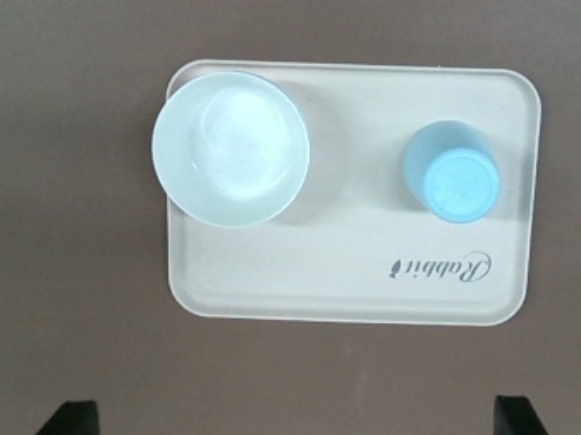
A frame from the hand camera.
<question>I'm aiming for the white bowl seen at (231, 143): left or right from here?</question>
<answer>left</answer>
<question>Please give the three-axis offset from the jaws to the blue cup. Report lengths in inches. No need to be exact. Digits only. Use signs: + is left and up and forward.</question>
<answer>[-3, 1, 12]</answer>
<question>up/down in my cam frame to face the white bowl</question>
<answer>up</answer>
